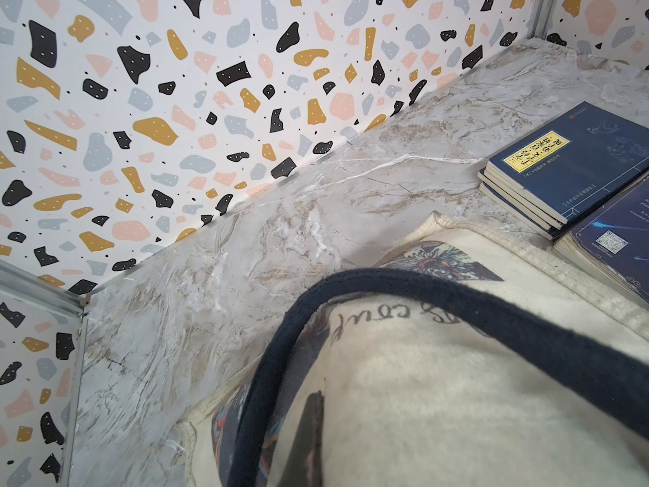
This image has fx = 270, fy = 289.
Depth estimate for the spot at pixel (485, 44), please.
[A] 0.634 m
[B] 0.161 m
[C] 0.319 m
[A]
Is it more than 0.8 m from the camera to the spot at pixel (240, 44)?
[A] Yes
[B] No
[B]
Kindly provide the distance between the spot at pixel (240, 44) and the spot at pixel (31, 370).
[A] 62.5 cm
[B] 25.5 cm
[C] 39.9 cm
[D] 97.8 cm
[A]
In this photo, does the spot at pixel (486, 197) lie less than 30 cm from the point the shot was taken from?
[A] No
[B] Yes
[A]
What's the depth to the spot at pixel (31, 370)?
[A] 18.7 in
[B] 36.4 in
[A]
